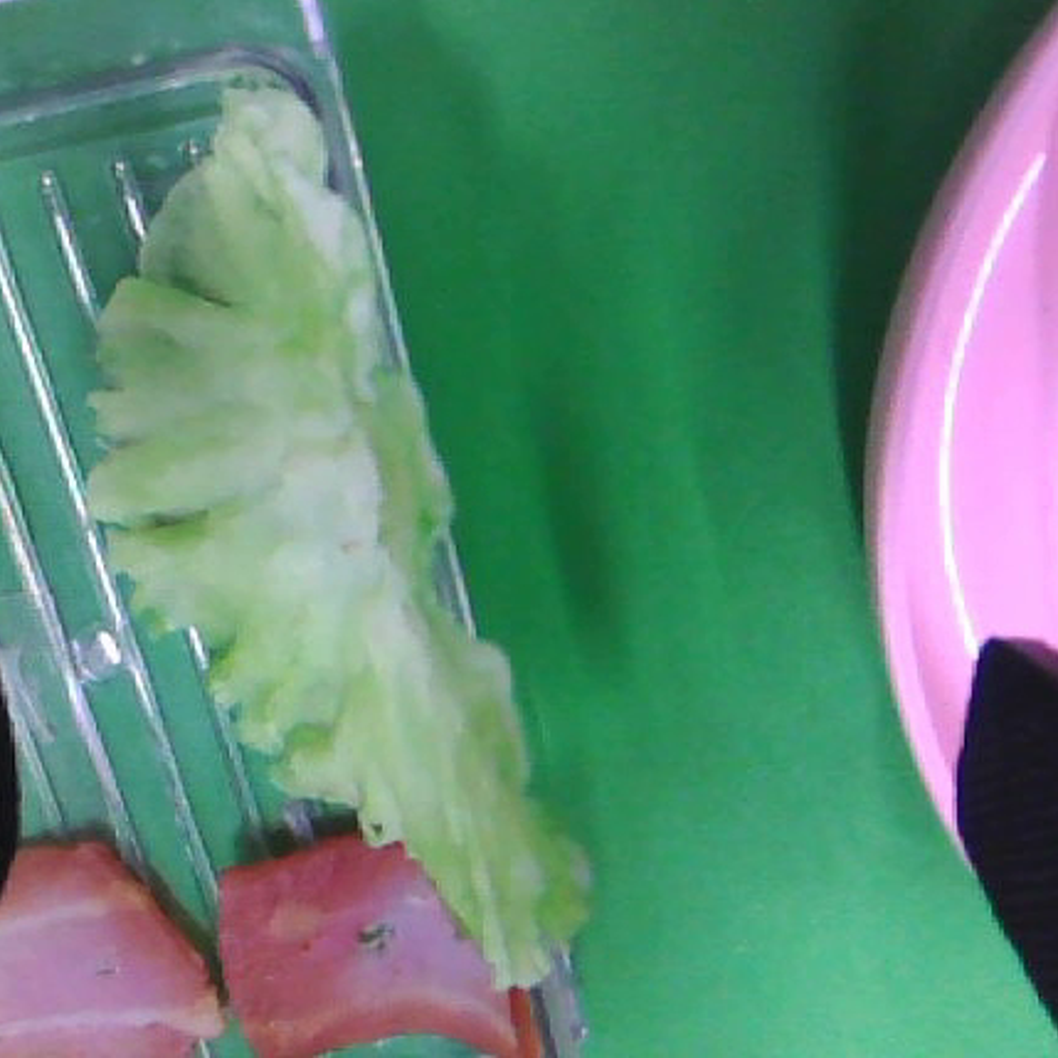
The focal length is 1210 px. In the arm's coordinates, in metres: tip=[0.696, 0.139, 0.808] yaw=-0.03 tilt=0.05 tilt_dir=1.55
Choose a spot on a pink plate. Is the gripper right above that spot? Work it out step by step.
Pink plate: at (1037, 378)
Going straight down, the gripper lands at: (479, 465)
Gap right in the image ≈ 0.083 m
Gap up in the image ≈ 0.017 m
Image right, in the arm's axes = (cos(yaw), sin(yaw)) = (cos(-0.03), sin(-0.03)) = (1.000, -0.030)
Image up, in the arm's axes = (-sin(yaw), cos(yaw)) = (0.030, 1.000)
Move = gap right × image right + gap up × image up = 0.083 × (1.000, -0.030) + 0.017 × (0.030, 1.000) = (0.084, 0.015) m
New position = tip + move = (0.696, 0.139) + (0.084, 0.015) = (0.780, 0.154) m
Distance to move = √(0.084² + 0.015²) = 0.085 m
Lined up (within 0.02 m)? 0.085 ≥ 0.02, so no
